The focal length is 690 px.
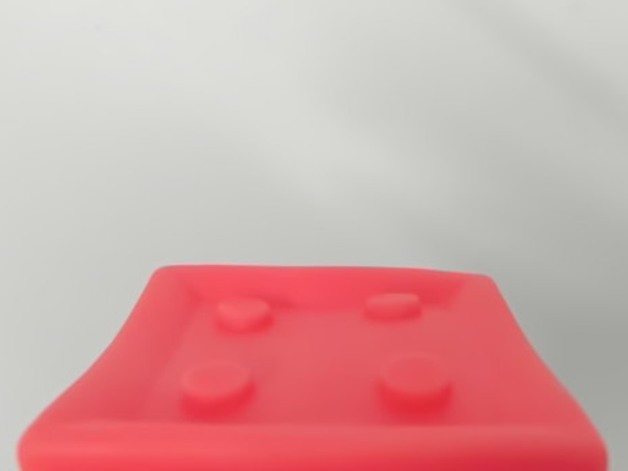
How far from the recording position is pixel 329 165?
0.268 m

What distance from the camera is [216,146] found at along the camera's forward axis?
0.267 m

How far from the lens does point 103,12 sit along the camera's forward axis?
0.258 m

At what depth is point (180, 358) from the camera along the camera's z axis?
0.081 m

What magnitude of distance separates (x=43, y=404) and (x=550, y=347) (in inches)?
8.43

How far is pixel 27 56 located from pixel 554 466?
0.821 ft

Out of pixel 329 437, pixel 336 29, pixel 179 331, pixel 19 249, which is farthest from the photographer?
pixel 19 249

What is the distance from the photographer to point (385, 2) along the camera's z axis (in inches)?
10.00

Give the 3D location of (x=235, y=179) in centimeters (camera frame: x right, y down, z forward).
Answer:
(-3.0, -2.2, 27.0)

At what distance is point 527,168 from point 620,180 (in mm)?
36

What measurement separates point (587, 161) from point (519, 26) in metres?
0.057

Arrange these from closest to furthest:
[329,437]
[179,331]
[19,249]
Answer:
[329,437]
[179,331]
[19,249]

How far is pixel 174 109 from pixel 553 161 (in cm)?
14.6

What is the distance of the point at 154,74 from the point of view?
26.2 cm

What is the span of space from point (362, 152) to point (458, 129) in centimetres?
3.7

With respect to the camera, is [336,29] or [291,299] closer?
[291,299]

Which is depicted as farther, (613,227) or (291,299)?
(613,227)

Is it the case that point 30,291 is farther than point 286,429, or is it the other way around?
point 30,291

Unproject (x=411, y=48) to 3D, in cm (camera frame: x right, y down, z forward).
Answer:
(3.6, -6.9, 25.7)

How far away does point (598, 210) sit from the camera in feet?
0.883

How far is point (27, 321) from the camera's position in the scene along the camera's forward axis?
28.5 cm

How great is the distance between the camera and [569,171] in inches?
10.47

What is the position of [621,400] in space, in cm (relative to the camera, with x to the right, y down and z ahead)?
(13.0, 7.0, 28.7)
